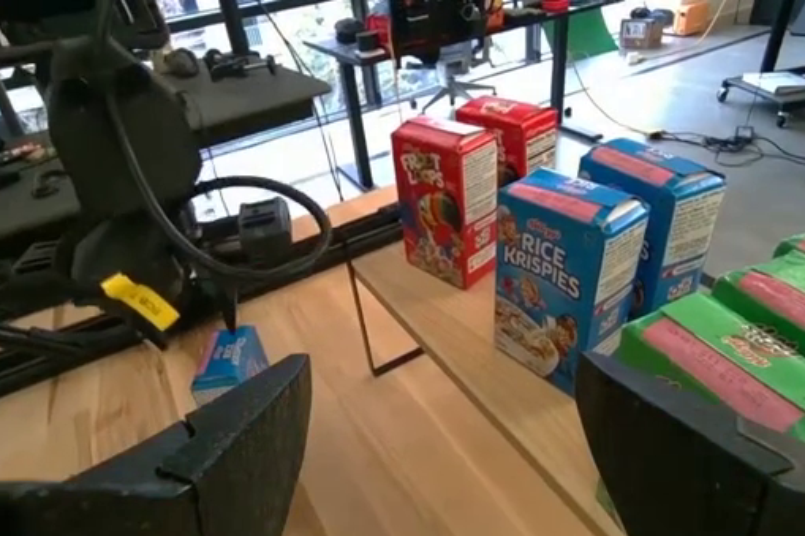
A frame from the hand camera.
- the blue cereal box seen at (571,220) measured width (inches): 3.0
- nearest pick (the red box seen at (445,149), the green cereal box seen at (789,293)): green cereal box
- spatial distance the green cereal box seen at (789,293) to the red box seen at (445,149) (inches): 9.0
